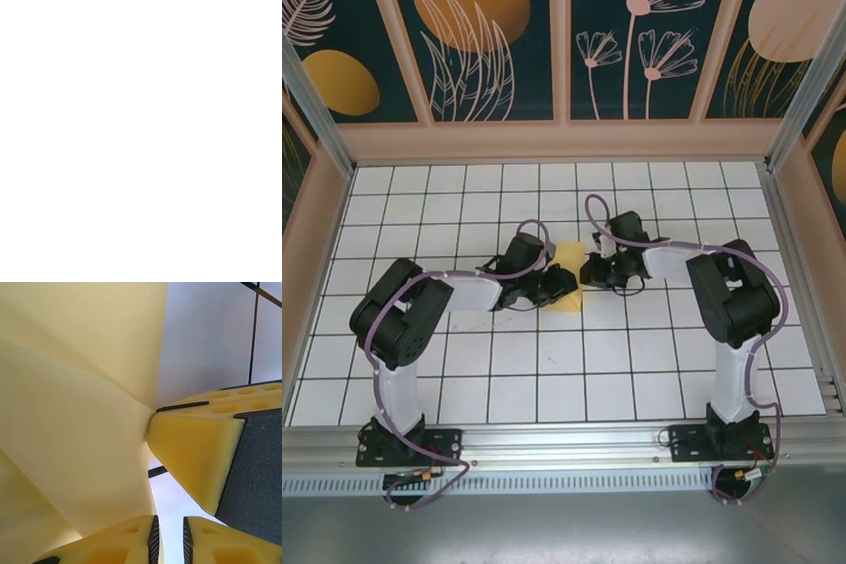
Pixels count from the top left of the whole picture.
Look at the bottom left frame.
depth reading for the paper @ (53, 400) (millimetres): 86
range delta the point at (142, 458) minus the point at (29, 400) (millimetres): 35
farther of the point at (209, 322) and the point at (244, 333): point at (244, 333)
the point at (193, 299) depth from viewpoint (millimetres): 126
camera depth of the point at (94, 392) (millimetres): 96
distance from the paper @ (53, 400) to the point at (29, 400) (millimetres): 7
the point at (209, 322) distance from the point at (94, 392) (millimetres): 77
